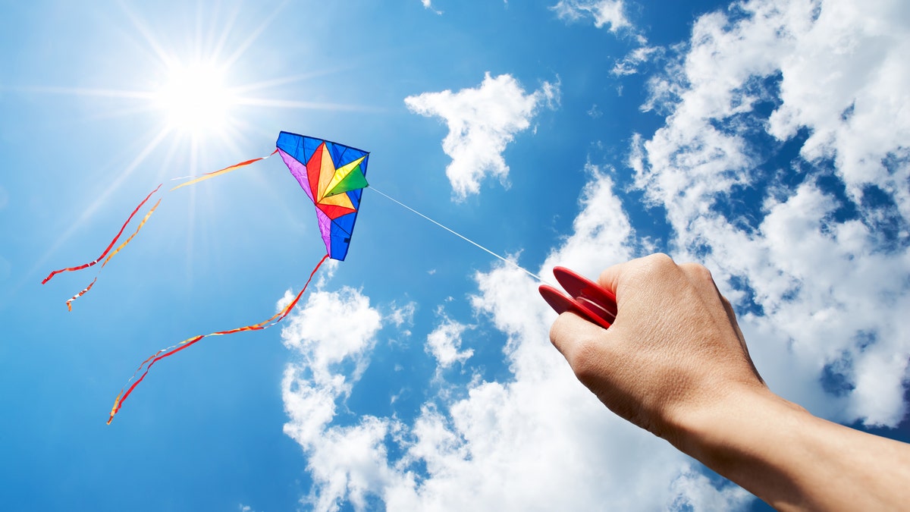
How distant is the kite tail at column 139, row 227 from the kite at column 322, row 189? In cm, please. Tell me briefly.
About 129 centimetres.
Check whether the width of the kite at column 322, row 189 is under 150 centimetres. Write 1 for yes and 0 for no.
1
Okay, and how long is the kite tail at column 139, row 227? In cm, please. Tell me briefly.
Somewhere around 187 centimetres.
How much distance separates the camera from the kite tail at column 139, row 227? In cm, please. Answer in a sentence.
It's 339 centimetres away.
